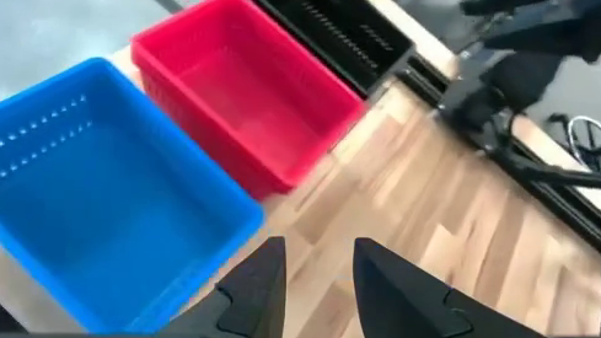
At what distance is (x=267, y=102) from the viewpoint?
0.388m

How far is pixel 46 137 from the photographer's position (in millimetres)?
269

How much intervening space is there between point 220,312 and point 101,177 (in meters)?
0.266

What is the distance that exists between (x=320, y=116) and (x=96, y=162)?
0.191 m

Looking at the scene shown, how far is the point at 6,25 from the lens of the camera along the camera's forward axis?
1403 millimetres

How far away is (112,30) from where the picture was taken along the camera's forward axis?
1.566 meters

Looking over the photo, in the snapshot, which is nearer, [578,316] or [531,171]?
[578,316]

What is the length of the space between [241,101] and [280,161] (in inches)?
2.76

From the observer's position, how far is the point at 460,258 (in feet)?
1.957

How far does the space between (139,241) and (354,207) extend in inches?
13.41

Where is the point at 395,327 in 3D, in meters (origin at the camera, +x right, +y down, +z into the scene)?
(0.018, 0.031, 0.076)

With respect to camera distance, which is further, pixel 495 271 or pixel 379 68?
pixel 495 271

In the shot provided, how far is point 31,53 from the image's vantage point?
1382 mm

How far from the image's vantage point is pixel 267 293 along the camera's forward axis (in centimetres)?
7.1

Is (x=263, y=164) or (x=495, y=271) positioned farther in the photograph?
(x=495, y=271)

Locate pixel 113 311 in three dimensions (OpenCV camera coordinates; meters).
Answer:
(-0.122, 0.093, 0.251)

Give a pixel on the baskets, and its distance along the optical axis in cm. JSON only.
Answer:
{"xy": [245, 98], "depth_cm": 38.1}

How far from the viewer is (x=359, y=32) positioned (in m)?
0.455
